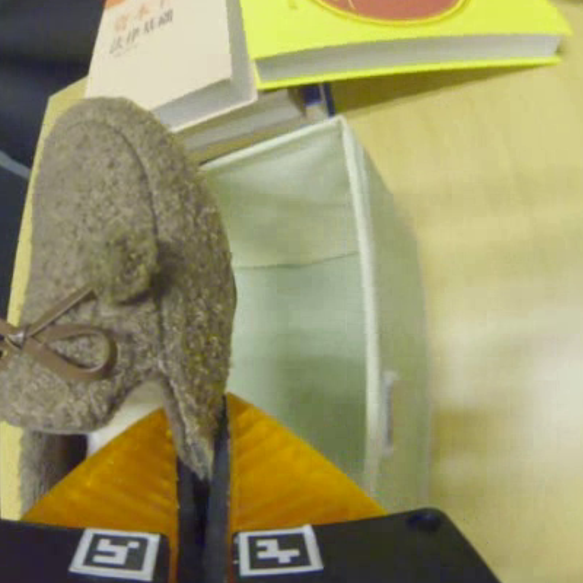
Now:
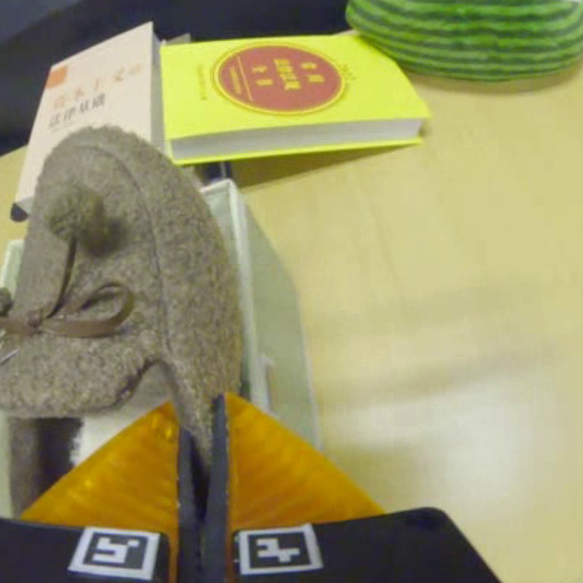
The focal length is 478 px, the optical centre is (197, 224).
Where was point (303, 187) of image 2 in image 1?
[425, 110]
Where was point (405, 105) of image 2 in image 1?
[539, 18]
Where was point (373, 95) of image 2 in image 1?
[500, 4]
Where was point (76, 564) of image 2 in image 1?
on the gripper
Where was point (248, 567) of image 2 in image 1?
on the gripper
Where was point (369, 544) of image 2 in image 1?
on the gripper
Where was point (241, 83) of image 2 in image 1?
out of view
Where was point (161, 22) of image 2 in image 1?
out of view
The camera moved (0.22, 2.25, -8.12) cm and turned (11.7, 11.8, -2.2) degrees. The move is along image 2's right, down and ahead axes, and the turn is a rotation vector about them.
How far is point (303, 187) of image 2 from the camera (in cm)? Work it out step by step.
Match in image 1: (425, 110)
Lens distortion: too large to triangulate
Depth by eye ≈ 49.9 cm
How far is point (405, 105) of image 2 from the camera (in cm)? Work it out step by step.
Match in image 1: (539, 18)
Lens distortion: too large to triangulate
Depth by eye ≈ 45.0 cm
